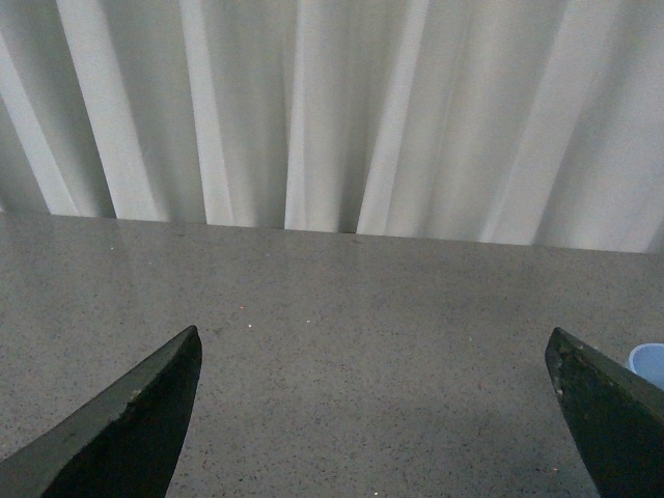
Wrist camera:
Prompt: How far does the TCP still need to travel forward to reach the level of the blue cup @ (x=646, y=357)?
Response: Something like 0.171 m.

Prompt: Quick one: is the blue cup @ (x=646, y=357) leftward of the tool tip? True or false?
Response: False.

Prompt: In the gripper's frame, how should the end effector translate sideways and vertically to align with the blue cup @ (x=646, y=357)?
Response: Shift 0.249 m right and 0.171 m down.

